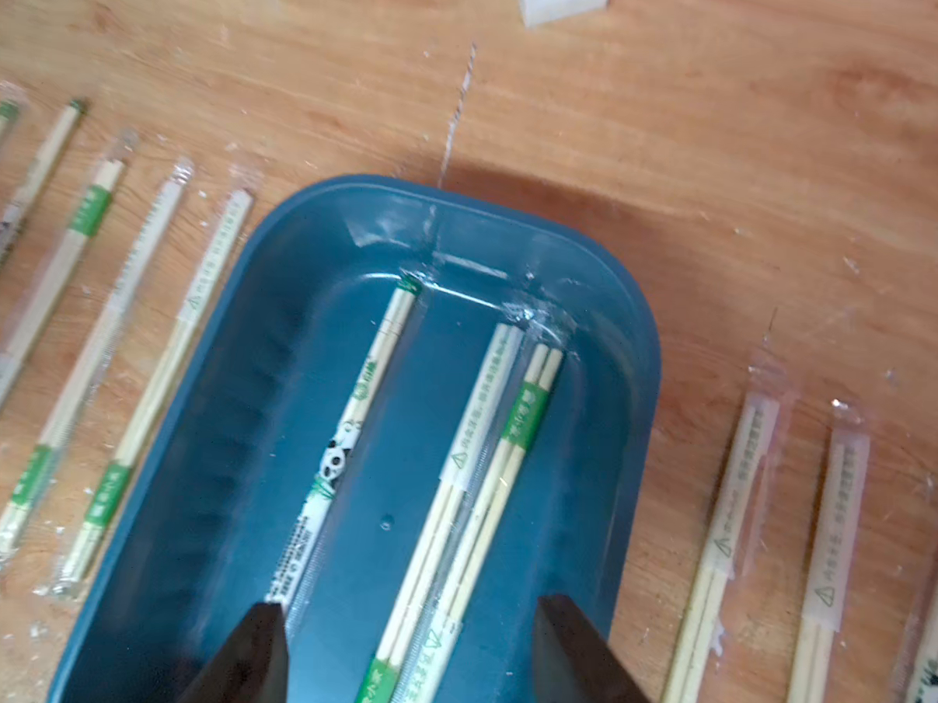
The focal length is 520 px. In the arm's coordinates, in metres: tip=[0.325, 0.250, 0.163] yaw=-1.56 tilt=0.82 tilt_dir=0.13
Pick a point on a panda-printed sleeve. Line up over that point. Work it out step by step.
Panda-printed sleeve: at (348, 438)
Going straight down, the gripper lands at: (454, 572)
Error right in the picture: about -0.047 m
Error up in the picture: about 0.054 m
Picture right, in the arm's axes = (cos(yaw), sin(yaw)) = (cos(-1.56), sin(-1.56)) = (0.011, -1.000)
Picture up, in the arm's axes = (-sin(yaw), cos(yaw)) = (1.000, 0.011)
Move = error right * picture right + error up * picture up = -0.047 * (0.011, -1.000) + 0.054 * (1.000, 0.011) = (0.053, 0.048) m
Goal = tip + move = (0.325, 0.250) + (0.053, 0.048) = (0.378, 0.298) m
Length of the move = sqrt(0.053^2 + 0.048^2) = 0.072 m
Lined up to begin with (within 0.02 m)? 0.072 >= 0.02, so no
